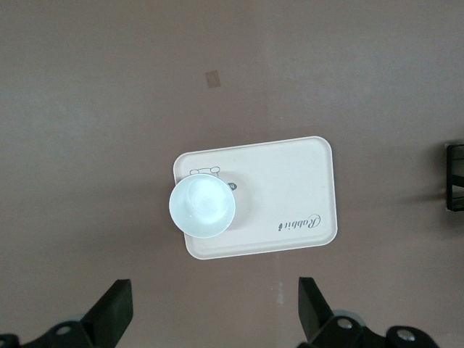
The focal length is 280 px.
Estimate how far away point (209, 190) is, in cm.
53.5
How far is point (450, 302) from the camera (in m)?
0.588
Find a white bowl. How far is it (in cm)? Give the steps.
Pixel: (201, 201)
Opposite edges: (169, 205), (235, 205)
Span in pixels = 235 - 169 = 66 px
Actual span ~ 11.9 cm
Distance from the camera = focal length * actual span / span in pixels = 280 * 11.9 / 66 = 50.5 cm
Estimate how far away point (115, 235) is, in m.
0.572
